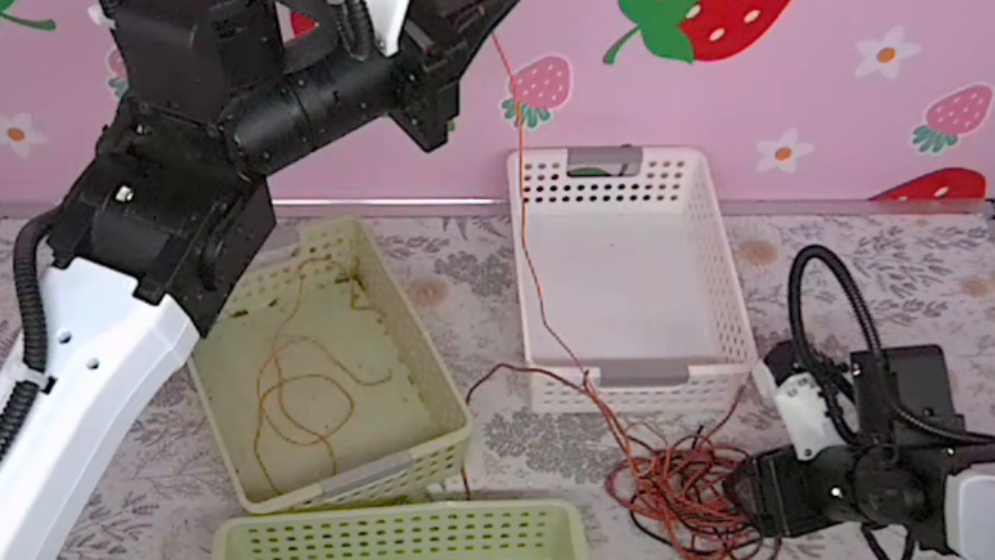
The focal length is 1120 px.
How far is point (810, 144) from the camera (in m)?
1.219
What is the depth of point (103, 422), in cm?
48.9
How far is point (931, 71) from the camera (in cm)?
114.3
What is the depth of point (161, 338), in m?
0.495
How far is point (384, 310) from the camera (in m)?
1.120
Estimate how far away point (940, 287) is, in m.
1.171
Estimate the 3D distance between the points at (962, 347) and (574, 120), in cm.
45.4
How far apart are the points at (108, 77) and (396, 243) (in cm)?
34.2
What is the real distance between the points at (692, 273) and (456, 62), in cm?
69.7
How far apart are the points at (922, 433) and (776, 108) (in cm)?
50.7
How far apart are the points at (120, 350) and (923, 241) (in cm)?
99.8
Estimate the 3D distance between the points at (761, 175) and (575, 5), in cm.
30.9
